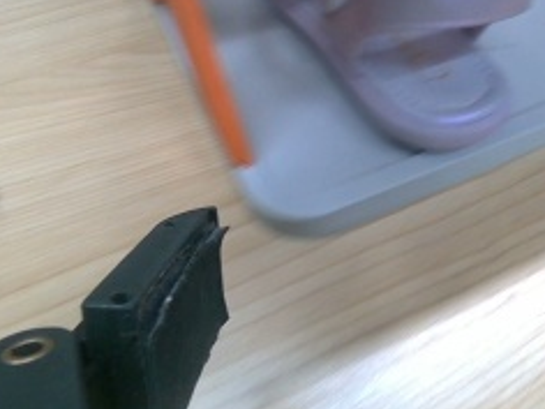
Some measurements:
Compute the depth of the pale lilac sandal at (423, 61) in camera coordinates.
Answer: Close to 17.8 cm.
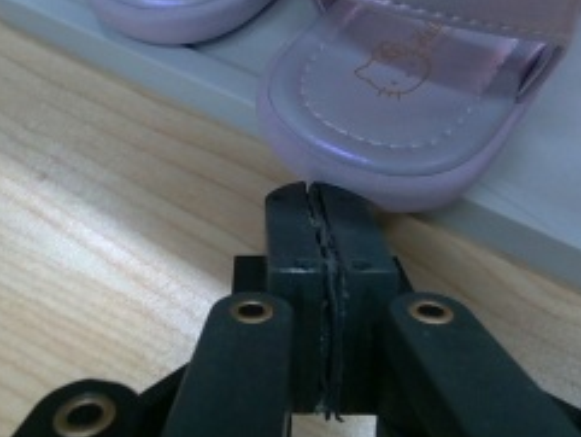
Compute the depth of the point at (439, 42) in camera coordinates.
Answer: Close to 11.6 cm.
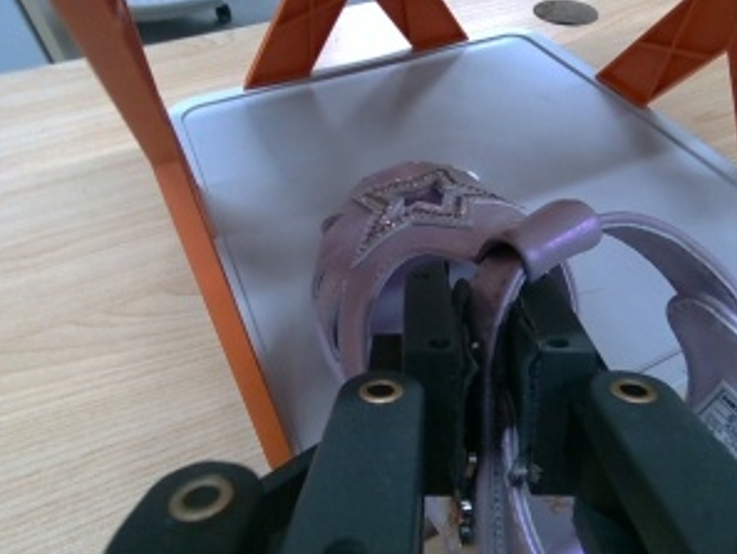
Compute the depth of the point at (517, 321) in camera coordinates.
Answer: Close to 8.3 cm.
